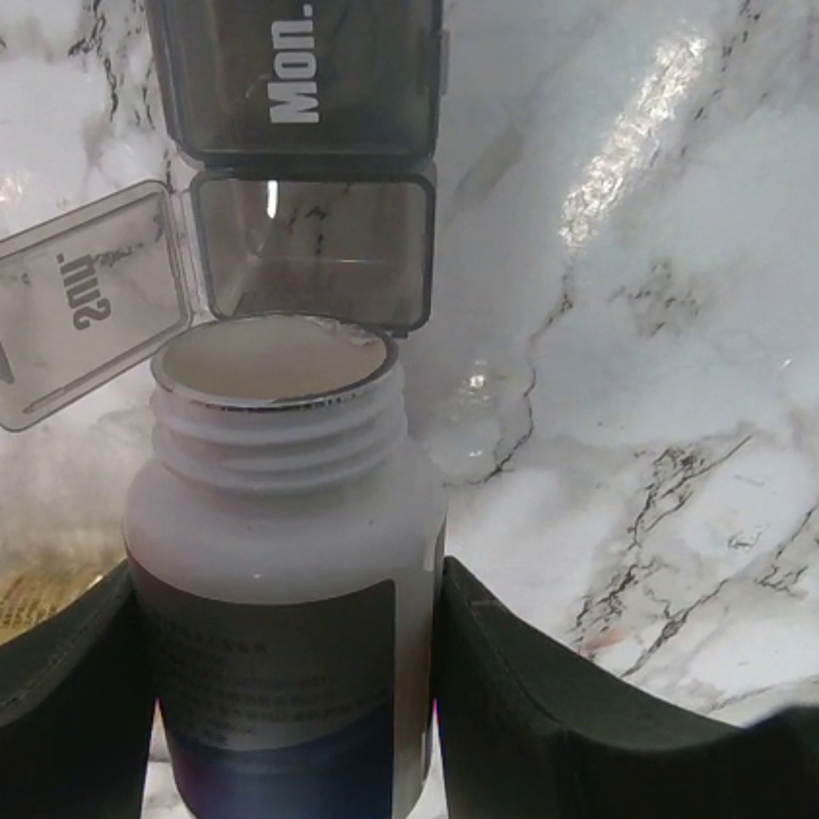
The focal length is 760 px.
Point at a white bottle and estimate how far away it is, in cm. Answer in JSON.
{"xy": [286, 515], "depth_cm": 10.0}
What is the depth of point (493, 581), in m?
0.20
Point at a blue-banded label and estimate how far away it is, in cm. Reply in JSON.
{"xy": [274, 691], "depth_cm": 10.8}
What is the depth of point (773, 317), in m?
0.14
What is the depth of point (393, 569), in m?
0.10
